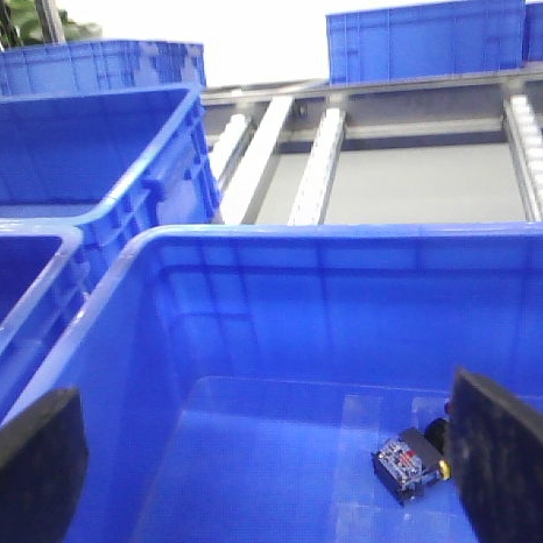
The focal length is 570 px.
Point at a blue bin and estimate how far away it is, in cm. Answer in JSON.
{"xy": [473, 35], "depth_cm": 130.6}
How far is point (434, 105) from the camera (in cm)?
101.9
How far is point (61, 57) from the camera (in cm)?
153.2
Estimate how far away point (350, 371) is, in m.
0.489
